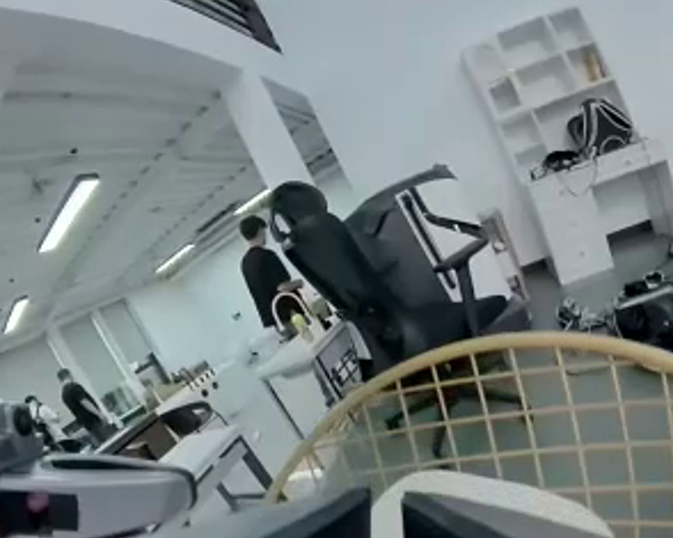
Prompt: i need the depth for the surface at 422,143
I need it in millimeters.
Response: 2738 mm

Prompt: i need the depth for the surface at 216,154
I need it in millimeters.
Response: 3814 mm

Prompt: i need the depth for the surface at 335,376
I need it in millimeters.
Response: 1892 mm

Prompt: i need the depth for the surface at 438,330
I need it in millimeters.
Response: 1137 mm

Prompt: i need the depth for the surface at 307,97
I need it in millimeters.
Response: 3049 mm

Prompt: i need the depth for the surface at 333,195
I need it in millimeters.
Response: 5392 mm

